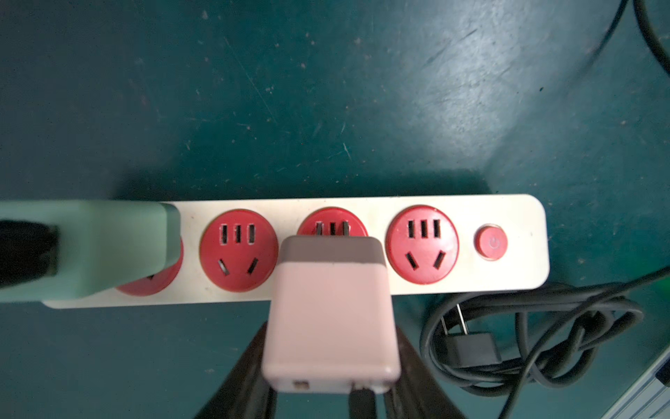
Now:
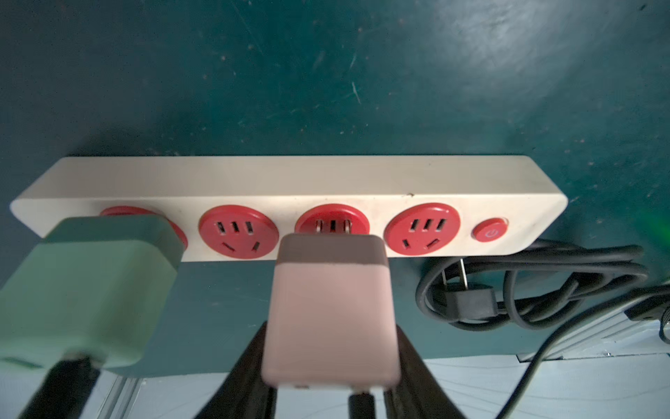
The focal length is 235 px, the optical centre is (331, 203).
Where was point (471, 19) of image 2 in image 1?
[424, 99]
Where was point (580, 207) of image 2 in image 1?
[557, 247]
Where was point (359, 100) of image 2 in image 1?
[349, 156]
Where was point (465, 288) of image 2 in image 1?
[465, 334]
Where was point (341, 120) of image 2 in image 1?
[336, 171]
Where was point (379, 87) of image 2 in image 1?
[364, 146]
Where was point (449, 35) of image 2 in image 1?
[411, 109]
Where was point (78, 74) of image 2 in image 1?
[139, 141]
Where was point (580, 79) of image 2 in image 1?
[515, 137]
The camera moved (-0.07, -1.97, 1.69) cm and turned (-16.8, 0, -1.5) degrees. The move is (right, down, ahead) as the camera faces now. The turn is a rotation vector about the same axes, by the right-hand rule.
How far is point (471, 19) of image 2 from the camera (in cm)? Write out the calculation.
Match in image 1: (424, 99)
Lens distortion: small, but non-square pixels can throw off triangulation
Depth by eye ≈ 8.4 cm
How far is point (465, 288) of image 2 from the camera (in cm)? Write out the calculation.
Match in image 1: (465, 334)
Lens distortion: small, but non-square pixels can throw off triangulation
Depth by eye ≈ 16.7 cm
